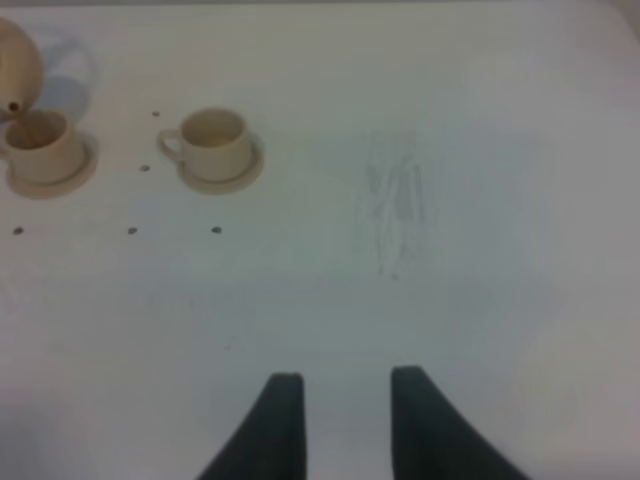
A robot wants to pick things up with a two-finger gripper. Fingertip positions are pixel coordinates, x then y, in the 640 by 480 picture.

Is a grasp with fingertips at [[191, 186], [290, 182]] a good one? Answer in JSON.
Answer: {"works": false, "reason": "slips"}

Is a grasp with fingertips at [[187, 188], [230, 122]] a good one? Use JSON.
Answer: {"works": true}

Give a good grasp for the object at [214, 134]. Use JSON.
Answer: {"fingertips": [[162, 162], [266, 141]]}

